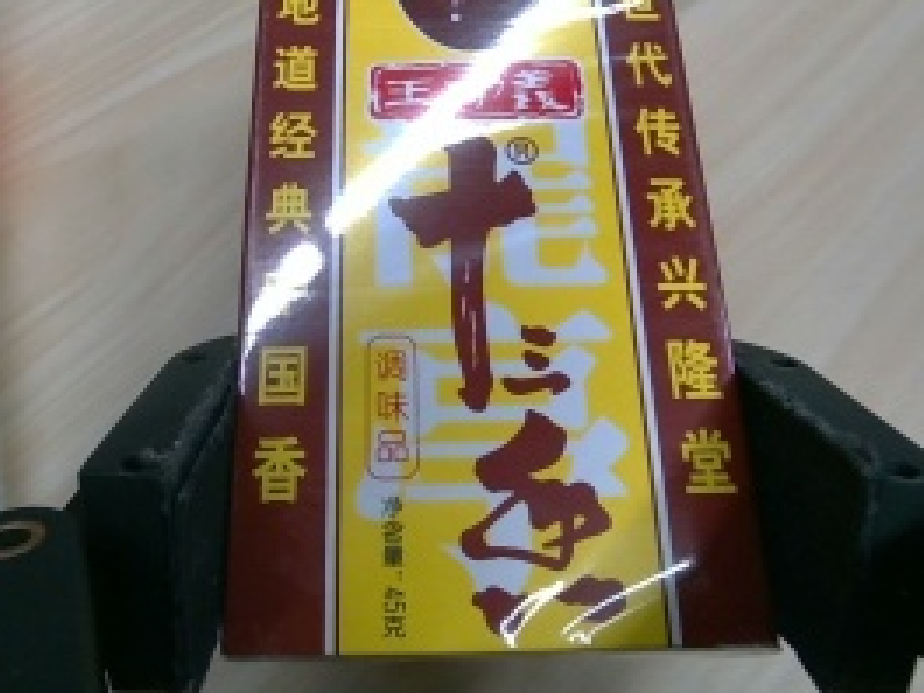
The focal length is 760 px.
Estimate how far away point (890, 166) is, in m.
0.184
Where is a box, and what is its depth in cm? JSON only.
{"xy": [491, 488], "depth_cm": 7.7}
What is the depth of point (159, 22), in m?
0.192
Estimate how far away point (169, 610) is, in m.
0.066
